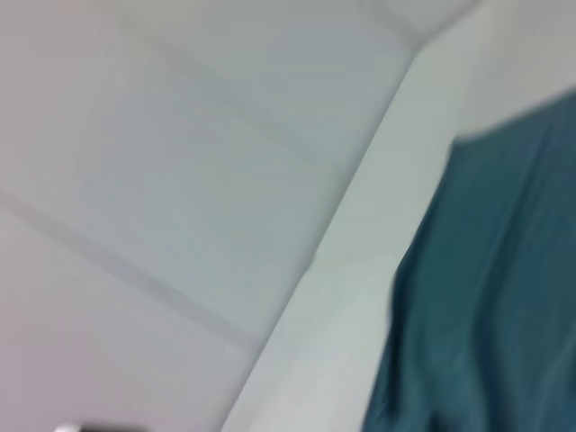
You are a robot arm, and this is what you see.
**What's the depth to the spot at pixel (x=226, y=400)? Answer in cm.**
93.4

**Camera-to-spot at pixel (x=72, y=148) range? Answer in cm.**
89.8

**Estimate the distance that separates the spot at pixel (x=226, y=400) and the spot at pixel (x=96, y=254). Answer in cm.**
32.7

